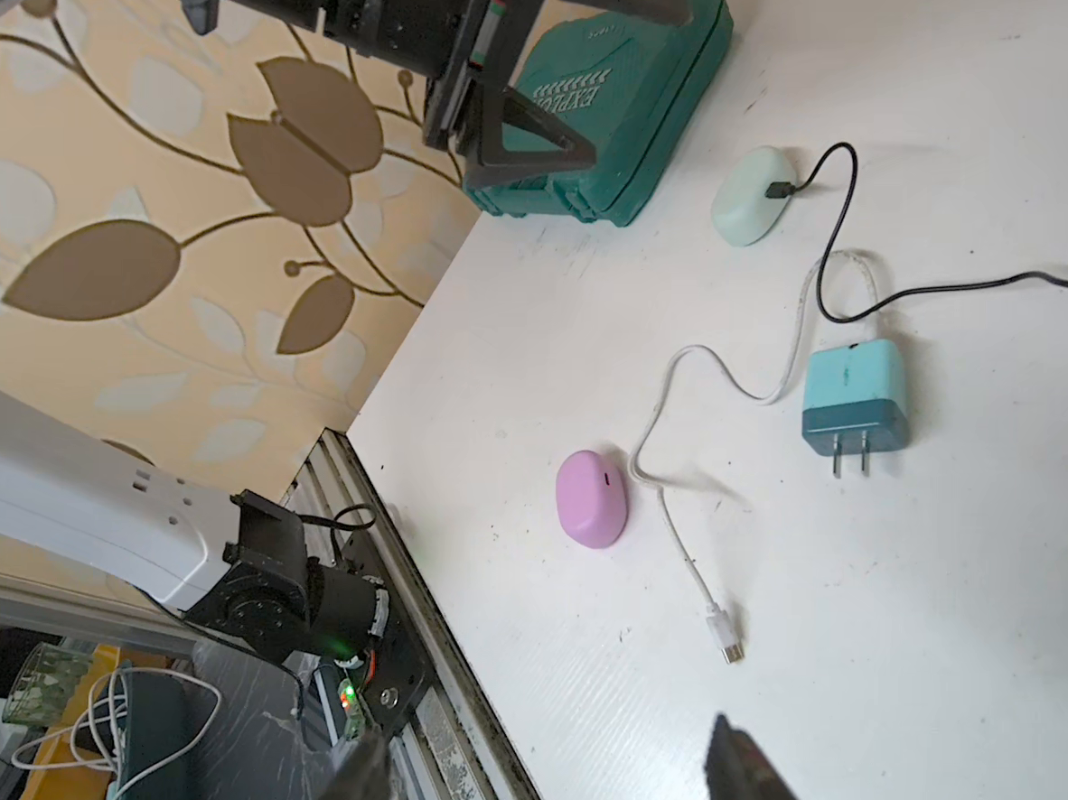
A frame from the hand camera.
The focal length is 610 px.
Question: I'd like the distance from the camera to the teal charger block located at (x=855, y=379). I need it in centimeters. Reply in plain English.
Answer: Seen from the camera, the teal charger block located at (x=855, y=379) lies at a depth of 28.0 centimeters.

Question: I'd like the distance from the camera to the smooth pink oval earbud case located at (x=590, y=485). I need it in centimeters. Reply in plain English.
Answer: Seen from the camera, the smooth pink oval earbud case located at (x=590, y=485) lies at a depth of 37.3 centimeters.

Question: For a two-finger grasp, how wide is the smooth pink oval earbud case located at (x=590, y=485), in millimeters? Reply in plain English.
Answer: To fit around the smooth pink oval earbud case located at (x=590, y=485), the fingers should spread 43 millimeters.

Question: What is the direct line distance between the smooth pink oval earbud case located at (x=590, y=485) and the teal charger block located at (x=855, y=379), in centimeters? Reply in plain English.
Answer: From the smooth pink oval earbud case located at (x=590, y=485) to the teal charger block located at (x=855, y=379) it is 15.6 centimeters.

